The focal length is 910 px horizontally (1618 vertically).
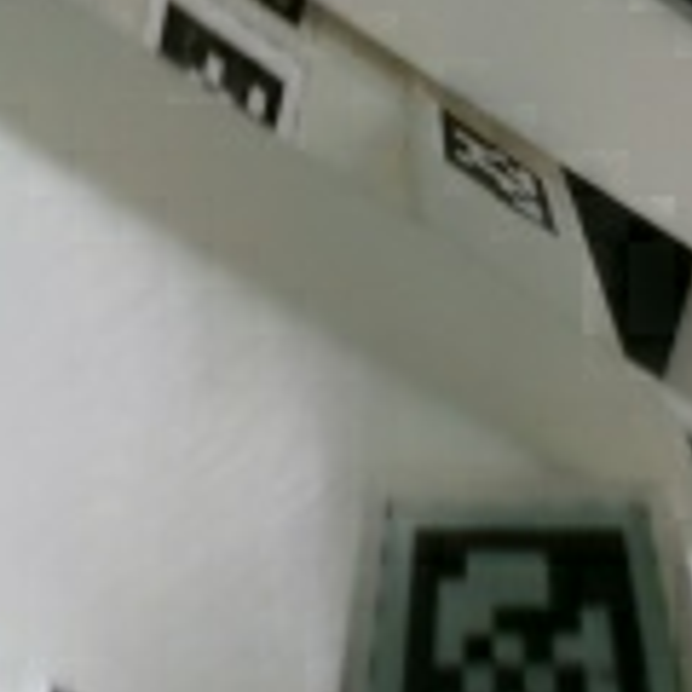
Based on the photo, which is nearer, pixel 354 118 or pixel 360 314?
pixel 360 314

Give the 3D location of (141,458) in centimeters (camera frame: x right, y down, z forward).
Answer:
(-2.0, 0.6, 9.4)

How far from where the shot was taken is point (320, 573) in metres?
0.096

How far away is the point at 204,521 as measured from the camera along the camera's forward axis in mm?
95

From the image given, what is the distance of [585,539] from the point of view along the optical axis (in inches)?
3.16

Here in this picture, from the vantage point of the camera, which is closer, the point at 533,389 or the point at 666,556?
the point at 666,556

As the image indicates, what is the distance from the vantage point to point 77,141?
0.303ft

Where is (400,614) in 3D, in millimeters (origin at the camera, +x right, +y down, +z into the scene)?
(5, 13, 76)

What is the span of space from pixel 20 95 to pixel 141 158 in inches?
0.45

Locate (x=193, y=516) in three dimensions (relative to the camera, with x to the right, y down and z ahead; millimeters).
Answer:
(-15, 10, 95)

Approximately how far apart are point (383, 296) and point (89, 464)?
32 mm

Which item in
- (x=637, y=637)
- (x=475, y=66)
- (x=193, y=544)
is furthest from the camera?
(x=475, y=66)

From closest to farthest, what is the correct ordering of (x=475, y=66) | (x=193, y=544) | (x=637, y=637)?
(x=637, y=637) → (x=193, y=544) → (x=475, y=66)

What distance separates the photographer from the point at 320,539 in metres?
0.095

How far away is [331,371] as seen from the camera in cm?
9.1

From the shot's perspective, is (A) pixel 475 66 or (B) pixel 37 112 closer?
(B) pixel 37 112

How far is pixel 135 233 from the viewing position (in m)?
0.089

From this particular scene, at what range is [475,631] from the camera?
0.074 m

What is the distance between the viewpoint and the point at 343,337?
9.1 cm

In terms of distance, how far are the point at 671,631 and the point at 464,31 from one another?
0.091 m

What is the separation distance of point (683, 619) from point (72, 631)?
2.42 inches

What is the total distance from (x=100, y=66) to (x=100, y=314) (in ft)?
0.070

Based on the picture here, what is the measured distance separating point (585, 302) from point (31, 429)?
7.8 cm
